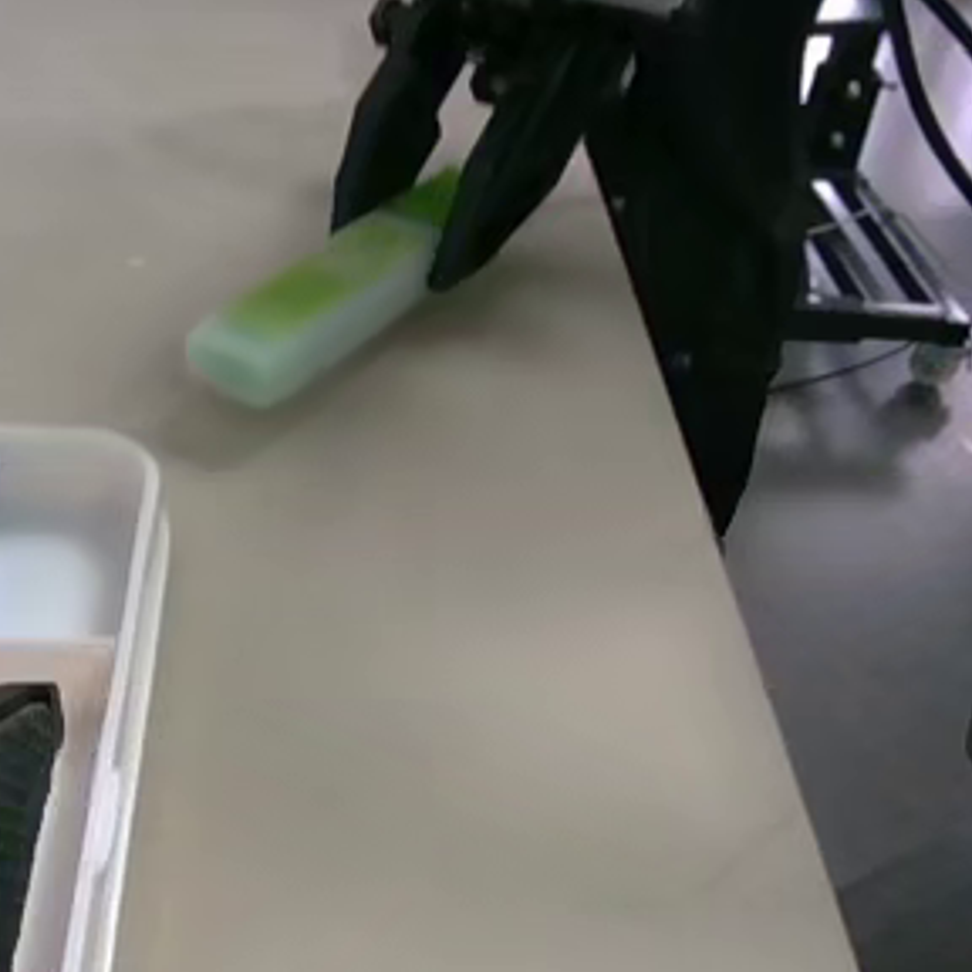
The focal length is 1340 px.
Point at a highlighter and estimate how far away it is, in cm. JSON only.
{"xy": [312, 305], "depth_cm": 32.3}
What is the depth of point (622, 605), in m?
0.279
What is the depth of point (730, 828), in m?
0.239
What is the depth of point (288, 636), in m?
0.257
